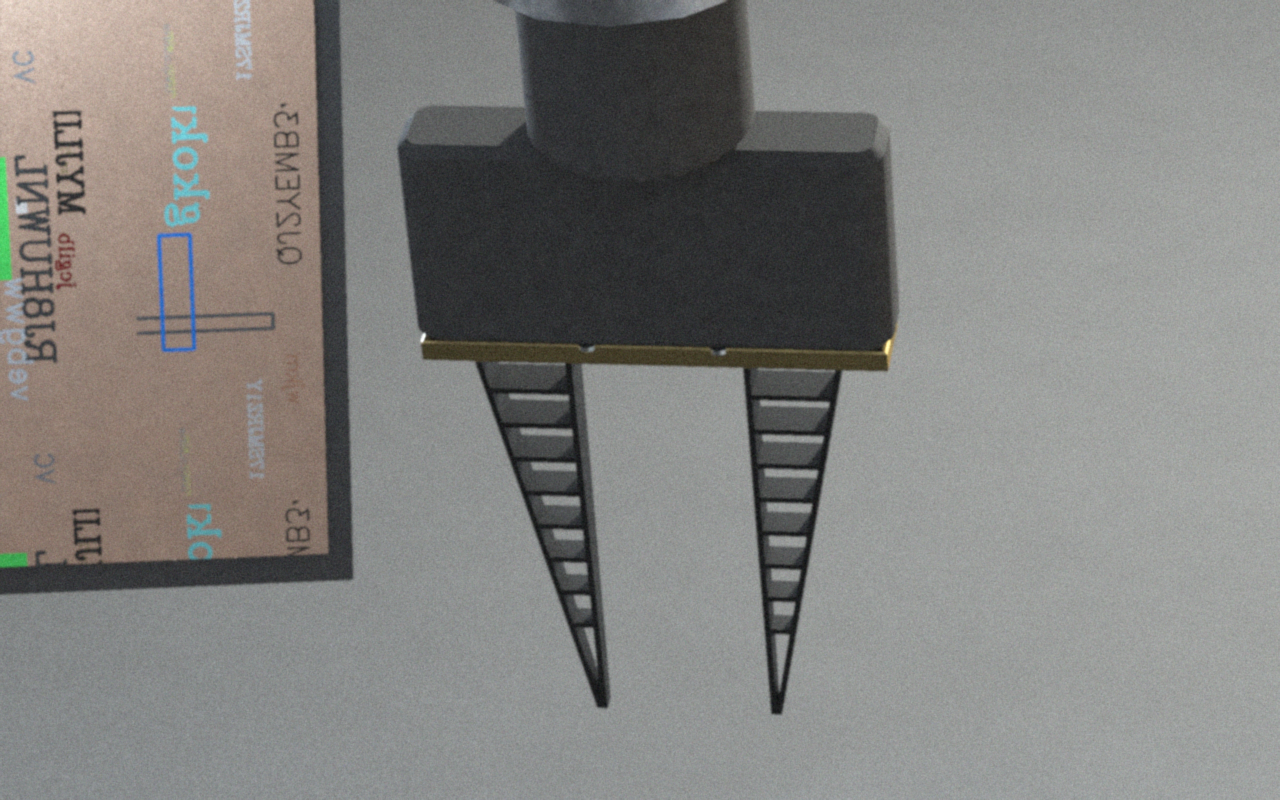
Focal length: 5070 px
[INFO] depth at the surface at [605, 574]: 2.13 metres
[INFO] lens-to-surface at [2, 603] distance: 2.11 metres
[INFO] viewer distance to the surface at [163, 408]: 1.81 metres
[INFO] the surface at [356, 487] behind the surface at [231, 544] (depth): 0.38 metres
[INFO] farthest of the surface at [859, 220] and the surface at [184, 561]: the surface at [184, 561]
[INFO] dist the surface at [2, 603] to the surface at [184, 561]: 0.29 metres
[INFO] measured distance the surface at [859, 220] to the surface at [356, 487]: 0.97 metres
